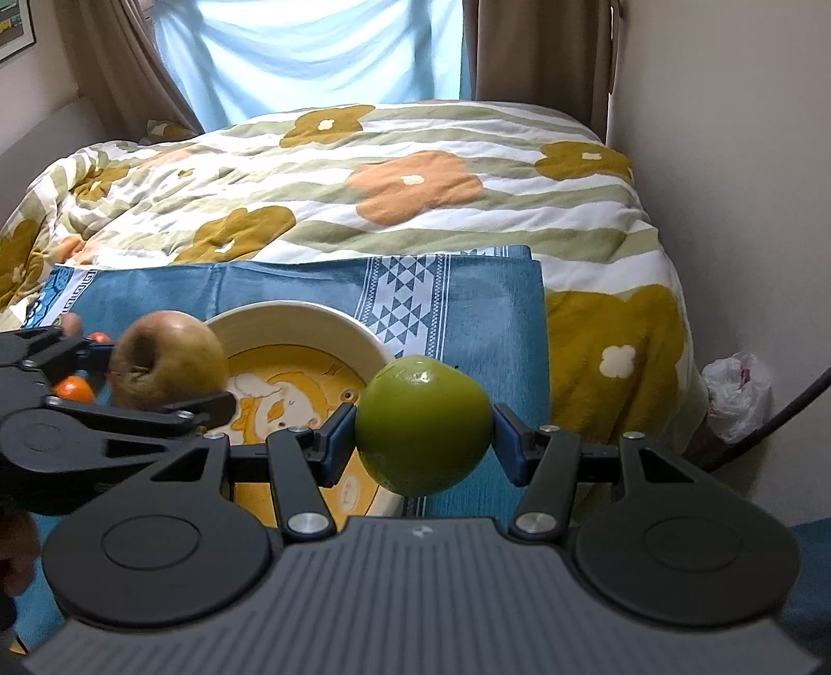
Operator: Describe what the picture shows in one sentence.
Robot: A black gripper holds a round green fruit above a plate on a blue patterned cloth, while another gripper holds a second fruit to the left and a flower-patterned quilt lies behind them.
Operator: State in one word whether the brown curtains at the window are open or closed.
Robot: Open
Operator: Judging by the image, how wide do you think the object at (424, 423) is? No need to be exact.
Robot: 47 millimeters.
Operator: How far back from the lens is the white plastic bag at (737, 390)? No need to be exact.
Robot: 483 millimeters.
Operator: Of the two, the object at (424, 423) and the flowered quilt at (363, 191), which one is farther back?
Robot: The flowered quilt.
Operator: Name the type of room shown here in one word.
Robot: Bedroom
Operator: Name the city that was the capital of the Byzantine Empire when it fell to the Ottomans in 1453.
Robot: The capital was Constantinople.
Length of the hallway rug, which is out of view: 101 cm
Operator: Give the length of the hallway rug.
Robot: 101 cm
